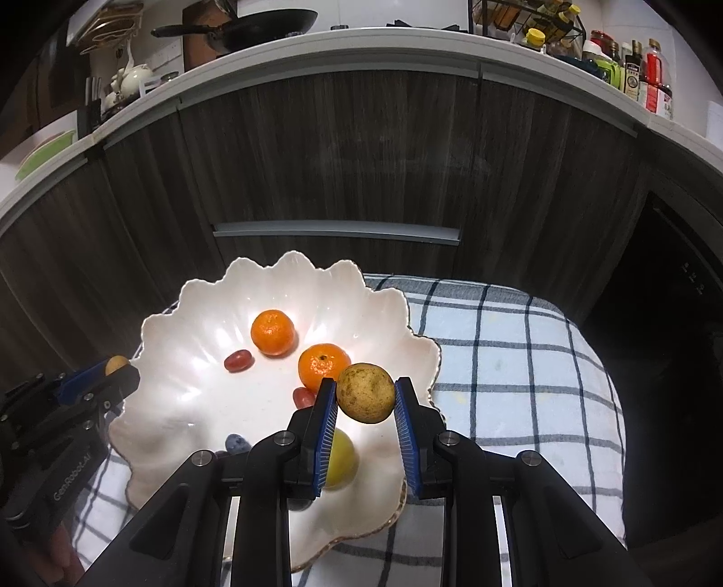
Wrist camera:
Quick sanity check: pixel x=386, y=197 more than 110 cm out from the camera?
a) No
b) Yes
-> a)
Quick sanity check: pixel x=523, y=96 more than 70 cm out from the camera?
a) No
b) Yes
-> a)
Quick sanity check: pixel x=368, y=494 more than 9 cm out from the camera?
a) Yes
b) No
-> a)
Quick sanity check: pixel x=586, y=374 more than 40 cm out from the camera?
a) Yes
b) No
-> b)
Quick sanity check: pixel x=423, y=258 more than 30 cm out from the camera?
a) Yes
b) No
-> a)
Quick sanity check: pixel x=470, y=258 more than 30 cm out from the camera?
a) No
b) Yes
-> b)
